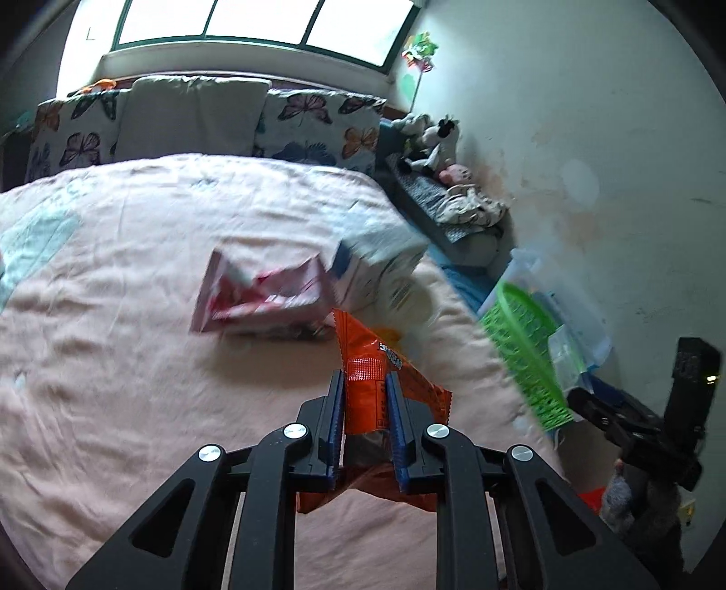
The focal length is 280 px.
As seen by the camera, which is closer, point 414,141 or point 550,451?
point 550,451

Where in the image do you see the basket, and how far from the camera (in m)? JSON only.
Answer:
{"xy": [527, 354], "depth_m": 0.290}

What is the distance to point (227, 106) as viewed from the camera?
0.742m

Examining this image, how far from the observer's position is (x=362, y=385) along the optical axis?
0.107 metres

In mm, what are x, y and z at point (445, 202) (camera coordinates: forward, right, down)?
(1055, 343, -436)

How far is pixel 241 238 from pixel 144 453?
0.800ft

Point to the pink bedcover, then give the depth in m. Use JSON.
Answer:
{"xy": [136, 363], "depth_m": 0.158}

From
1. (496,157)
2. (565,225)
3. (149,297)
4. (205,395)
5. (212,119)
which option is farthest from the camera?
(496,157)

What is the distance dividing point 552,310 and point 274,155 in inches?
43.40

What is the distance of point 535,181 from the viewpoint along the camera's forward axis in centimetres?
89.6

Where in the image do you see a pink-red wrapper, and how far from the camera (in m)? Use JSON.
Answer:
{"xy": [263, 295], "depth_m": 0.238}

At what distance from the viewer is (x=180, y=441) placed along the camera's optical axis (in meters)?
0.140

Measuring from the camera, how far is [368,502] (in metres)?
0.159

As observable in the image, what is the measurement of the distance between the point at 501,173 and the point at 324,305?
3.928 feet

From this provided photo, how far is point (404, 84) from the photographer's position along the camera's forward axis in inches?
52.41

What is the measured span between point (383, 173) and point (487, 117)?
61.8 cm

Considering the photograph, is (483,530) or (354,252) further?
(354,252)

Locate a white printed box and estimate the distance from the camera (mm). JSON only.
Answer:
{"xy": [381, 268], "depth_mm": 251}

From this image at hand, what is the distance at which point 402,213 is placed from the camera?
1.267 metres

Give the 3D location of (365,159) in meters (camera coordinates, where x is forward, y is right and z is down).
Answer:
(1.146, 0.015, -0.683)

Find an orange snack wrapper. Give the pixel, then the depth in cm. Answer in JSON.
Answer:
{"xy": [359, 345], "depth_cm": 12.0}

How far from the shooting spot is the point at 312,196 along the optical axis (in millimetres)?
413
